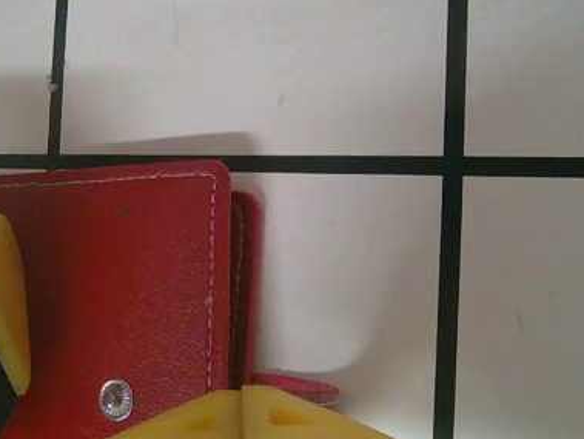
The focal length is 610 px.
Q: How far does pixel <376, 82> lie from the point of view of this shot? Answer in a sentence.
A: I'd estimate 13.3 cm.
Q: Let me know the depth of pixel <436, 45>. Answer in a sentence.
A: It's roughly 12.9 cm from the lens.
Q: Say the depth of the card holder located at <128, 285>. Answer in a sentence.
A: I'd estimate 12.7 cm.
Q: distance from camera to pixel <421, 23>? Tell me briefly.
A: 13.0 cm.
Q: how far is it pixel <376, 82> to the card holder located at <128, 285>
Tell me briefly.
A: About 6.9 cm.
